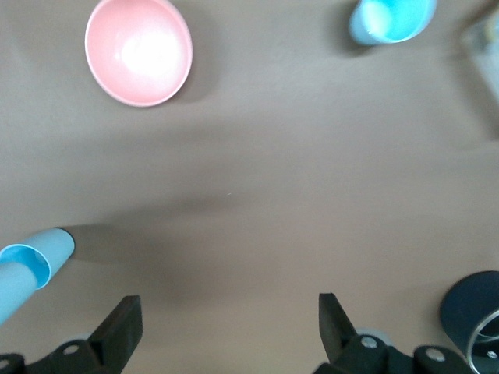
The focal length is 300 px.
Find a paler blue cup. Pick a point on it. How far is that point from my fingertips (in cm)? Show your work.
Where the fingertips would meet: at (231, 298), depth ≈ 16.4 cm
Paler blue cup: at (30, 262), depth ≈ 44.8 cm
Forward = object depth - fingertip depth = 44.8 - 16.4 = 28.4 cm
Right of the fingertips ≈ -32.2 cm
Down from the fingertips ≈ 5.3 cm
Total distance = √(forward² + right² + down²) = √(28.4² + (-32.2)² + 5.3²) = 43.3 cm
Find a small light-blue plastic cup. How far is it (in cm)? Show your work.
Pixel: (44, 252)
Edges: (24, 240), (59, 269)
Apparent size = √((59 - 24)² + (269 - 240)²) = 45 px
Actual size ≈ 6.3 cm
Distance from the camera = focal length × actual size / apparent size = 300 × 6.3 / 45 = 42.0 cm
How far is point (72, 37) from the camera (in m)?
0.42
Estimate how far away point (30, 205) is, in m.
0.49
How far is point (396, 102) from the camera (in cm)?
44.2
